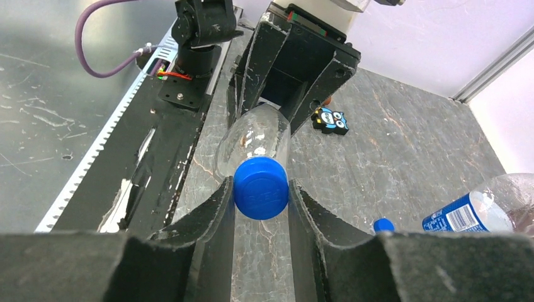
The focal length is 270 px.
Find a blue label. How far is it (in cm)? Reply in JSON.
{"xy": [454, 218], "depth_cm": 33.2}
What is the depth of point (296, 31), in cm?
19.2
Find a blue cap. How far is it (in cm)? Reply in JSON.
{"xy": [260, 177], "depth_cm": 13.5}
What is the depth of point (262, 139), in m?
0.178
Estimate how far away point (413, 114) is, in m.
0.670
